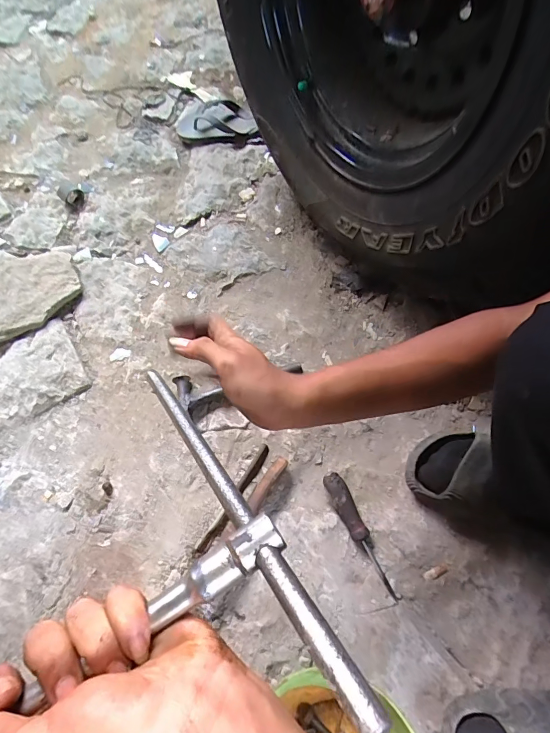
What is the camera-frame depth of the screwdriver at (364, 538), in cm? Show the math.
Opposite edges: (330, 472), (395, 601)
True size across the view ≈ 20.1 cm
Apparent size = √((395 − 330)² + (601 − 472)²) = 144 px
Focal length ≈ 390 px
Distance = focal length × true size ÷ apparent size = 390 × 20.1 ÷ 144 = 54.4 cm
